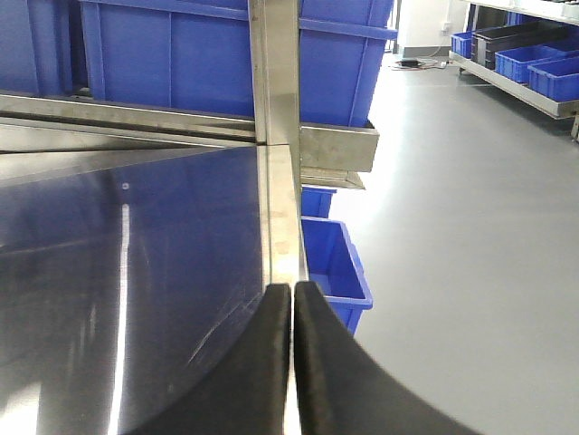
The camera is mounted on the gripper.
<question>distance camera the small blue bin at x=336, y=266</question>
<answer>It's 122.6 cm away.</answer>
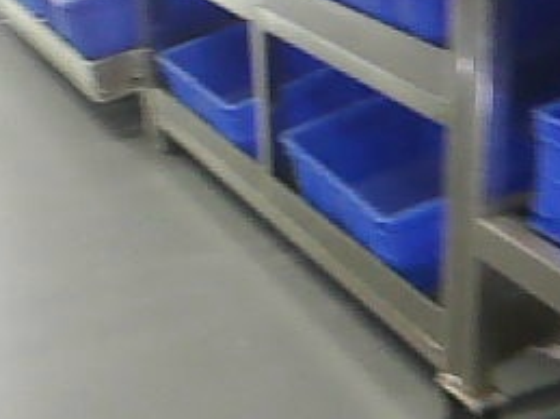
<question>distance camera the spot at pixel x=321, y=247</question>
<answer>It's 197.8 cm away.</answer>
